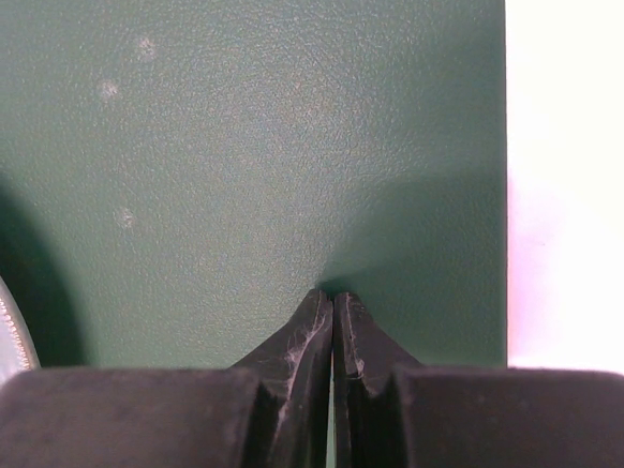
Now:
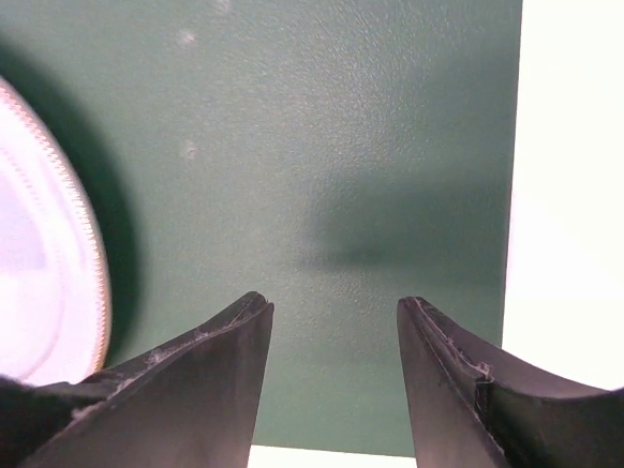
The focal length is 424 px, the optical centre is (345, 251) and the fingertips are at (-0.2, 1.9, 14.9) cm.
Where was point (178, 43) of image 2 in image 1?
[100, 97]
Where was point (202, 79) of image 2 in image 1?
[131, 135]
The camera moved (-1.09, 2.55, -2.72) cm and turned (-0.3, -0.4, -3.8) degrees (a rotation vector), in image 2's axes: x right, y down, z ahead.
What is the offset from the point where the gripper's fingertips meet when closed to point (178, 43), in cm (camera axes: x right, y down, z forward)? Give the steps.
In image 1: (100, 97)
Lens distortion: small
Corrected for the turn = (100, 97) rotated by (0.3, 0.4, 3.8) degrees = (114, 79)
Parallax in x = 114 - 178 = -64 px
Pixels from centre = 114 - 345 = -231 px
Depth = (focal length × move right - pixels from centre × move ahead) / parallax = (424 × (-1.09) - (-231) × (-2.72)) / (-64) = (-462.16 - 628.32) / (-64) = -1090.48 / (-64) = 17.0 cm
Right of the camera ≈ -6.9 cm
Down from the camera ≈ -8.6 cm
Offset = (right, down, depth) - fingertips = (-6.9, -8.6, 17.0) - (-0.2, 1.9, 14.9) = (-6.7, -10.5, 2.1) cm
Between the fingers? no
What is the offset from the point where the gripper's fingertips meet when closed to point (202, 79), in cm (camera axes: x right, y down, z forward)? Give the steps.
In image 1: (131, 135)
Lens distortion: small
Corrected for the turn = (131, 135) rotated by (0.3, 0.4, 3.8) degrees = (143, 119)
Parallax in x = 143 - 202 = -59 px
Pixels from centre = 143 - 345 = -202 px
Depth = (focal length × move right - pixels from centre × move ahead) / parallax = (424 × (-1.09) - (-202) × (-2.72)) / (-59) = (-462.16 - 549.44) / (-59) = -1011.6 / (-59) = 17.1 cm
Right of the camera ≈ -5.9 cm
Down from the camera ≈ -7.1 cm
Offset = (right, down, depth) - fingertips = (-5.9, -7.1, 17.1) - (-0.2, 1.9, 14.9) = (-5.7, -9.0, 2.2) cm
Between the fingers? no
